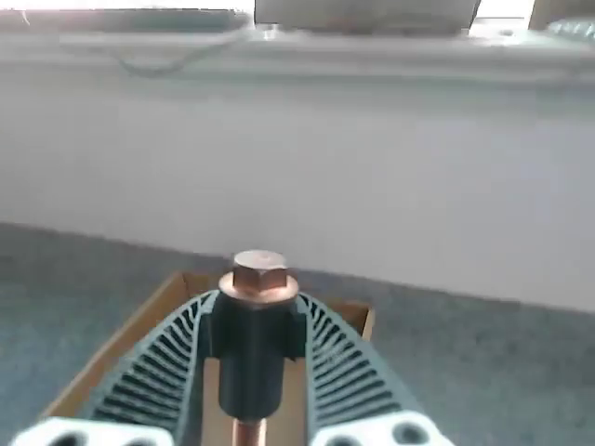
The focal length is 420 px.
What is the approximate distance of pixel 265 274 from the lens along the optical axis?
109 millimetres

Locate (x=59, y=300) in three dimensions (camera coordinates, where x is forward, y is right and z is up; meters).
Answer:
(0.463, -0.251, -0.091)

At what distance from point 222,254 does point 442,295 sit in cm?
25.0

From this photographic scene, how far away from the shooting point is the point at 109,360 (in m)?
0.306

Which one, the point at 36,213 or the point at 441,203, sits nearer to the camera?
the point at 441,203

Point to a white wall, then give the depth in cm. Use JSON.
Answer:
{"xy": [417, 186], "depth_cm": 39.4}

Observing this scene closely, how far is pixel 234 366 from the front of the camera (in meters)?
0.112

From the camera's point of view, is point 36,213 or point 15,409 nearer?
point 15,409

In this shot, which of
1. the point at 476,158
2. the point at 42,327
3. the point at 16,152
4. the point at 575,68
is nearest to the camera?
the point at 575,68

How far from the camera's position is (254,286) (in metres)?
0.109

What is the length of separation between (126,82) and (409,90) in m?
0.267

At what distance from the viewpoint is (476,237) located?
1.327 ft

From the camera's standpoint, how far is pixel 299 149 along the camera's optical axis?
15.90 inches

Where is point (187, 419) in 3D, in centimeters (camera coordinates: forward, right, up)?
(7.9, -1.9, -3.8)

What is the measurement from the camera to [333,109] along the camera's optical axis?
0.375m

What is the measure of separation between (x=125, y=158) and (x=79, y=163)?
6.6cm

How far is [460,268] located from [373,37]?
0.238 m

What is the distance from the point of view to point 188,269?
0.493 metres
